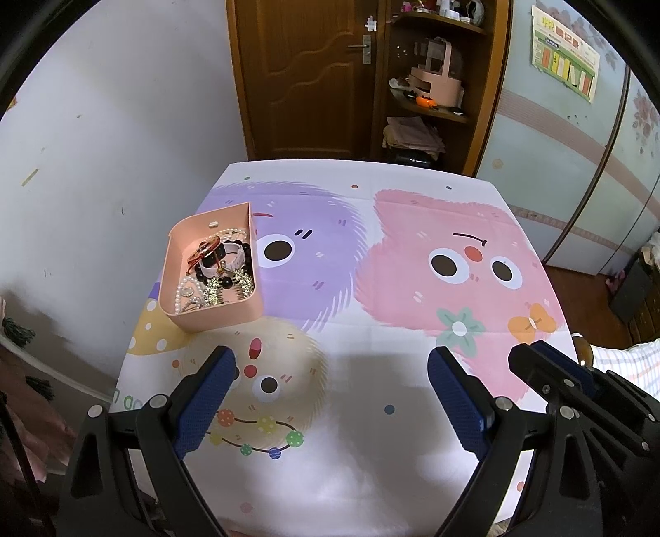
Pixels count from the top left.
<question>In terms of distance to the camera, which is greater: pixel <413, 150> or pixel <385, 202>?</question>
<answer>Pixel <413, 150></answer>
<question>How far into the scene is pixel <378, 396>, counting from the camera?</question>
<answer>24.3 cm</answer>
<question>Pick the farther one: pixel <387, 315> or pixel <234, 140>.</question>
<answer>Pixel <234, 140></answer>
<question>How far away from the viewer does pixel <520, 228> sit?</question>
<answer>41.9 cm</answer>
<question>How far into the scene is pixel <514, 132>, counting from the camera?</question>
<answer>68.8 cm</answer>
